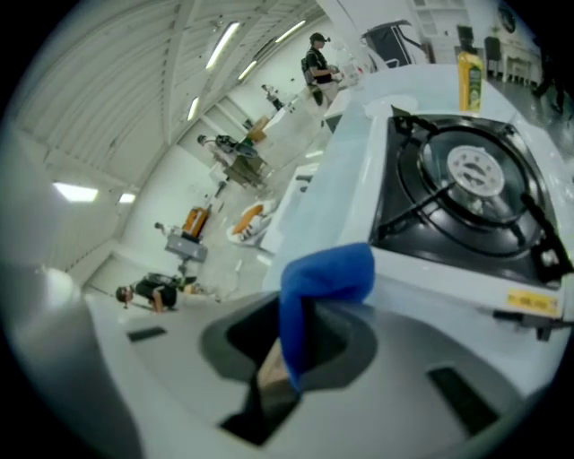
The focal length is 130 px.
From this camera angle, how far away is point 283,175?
255.3 cm

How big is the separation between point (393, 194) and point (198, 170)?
6.203 meters

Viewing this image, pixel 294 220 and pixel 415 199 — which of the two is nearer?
pixel 415 199

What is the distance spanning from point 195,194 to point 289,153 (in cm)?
411.7

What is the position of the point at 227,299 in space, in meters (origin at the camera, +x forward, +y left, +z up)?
(1.918, 1.049, -1.231)

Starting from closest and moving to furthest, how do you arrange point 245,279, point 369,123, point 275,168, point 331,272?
point 331,272
point 369,123
point 245,279
point 275,168

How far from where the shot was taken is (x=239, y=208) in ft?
10.318

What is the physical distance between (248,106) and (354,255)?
289.29 inches

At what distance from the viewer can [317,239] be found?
0.236 m

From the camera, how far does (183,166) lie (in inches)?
160.98

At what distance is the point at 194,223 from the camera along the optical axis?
4.275 meters

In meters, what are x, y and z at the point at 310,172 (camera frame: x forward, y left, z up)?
(0.793, -0.120, 0.325)

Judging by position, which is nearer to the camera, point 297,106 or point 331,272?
point 331,272

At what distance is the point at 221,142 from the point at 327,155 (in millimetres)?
2493

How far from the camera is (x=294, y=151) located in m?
2.782

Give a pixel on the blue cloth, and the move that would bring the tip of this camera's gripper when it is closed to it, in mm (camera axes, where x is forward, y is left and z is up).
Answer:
[325,275], offset (-24, -29, 20)

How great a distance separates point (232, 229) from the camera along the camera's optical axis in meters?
1.912

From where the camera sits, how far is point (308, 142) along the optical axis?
2603mm
